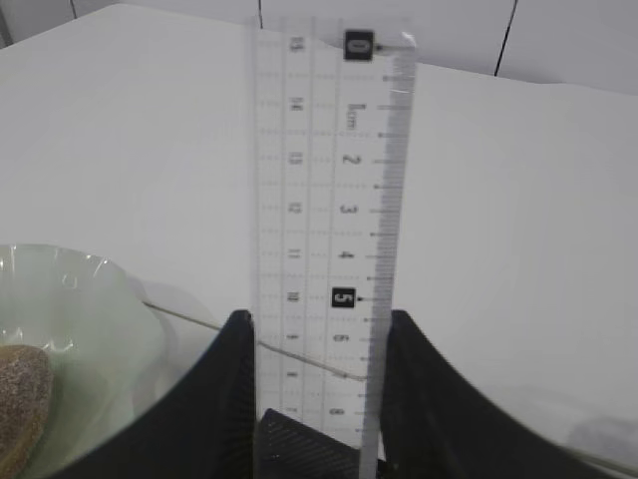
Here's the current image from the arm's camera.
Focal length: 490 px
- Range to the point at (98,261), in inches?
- 13.0 inches
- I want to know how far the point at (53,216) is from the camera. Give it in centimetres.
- 45.1 centimetres
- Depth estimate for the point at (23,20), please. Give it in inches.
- 43.9 inches
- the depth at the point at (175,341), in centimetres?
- 34.7 centimetres
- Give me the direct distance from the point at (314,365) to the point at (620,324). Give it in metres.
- 0.354 metres
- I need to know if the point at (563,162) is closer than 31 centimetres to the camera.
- no
